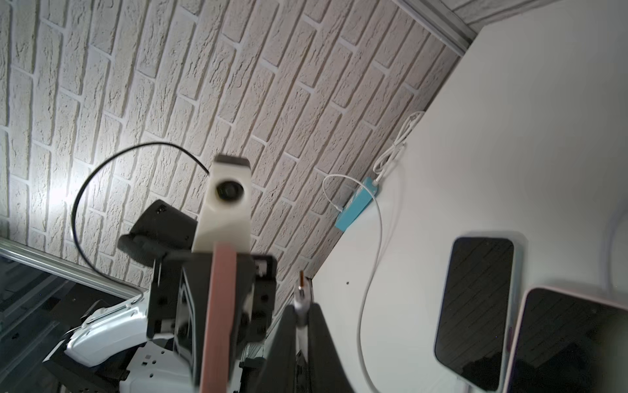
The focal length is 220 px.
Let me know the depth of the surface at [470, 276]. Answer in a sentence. Along the camera's viewing axis, the surface at [470, 276] is 0.267 m out.
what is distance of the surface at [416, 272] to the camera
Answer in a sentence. From the lens, the surface at [416, 272] is about 0.350 m away.
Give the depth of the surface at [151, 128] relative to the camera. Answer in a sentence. The photo places the surface at [151, 128] at a depth of 0.551 m.
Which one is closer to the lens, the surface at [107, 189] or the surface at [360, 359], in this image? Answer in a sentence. Of the surface at [107, 189] and the surface at [360, 359], the camera is closer to the surface at [360, 359].
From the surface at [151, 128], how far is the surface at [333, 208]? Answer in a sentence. The distance from the surface at [151, 128] to the surface at [333, 208] is 0.517 m.
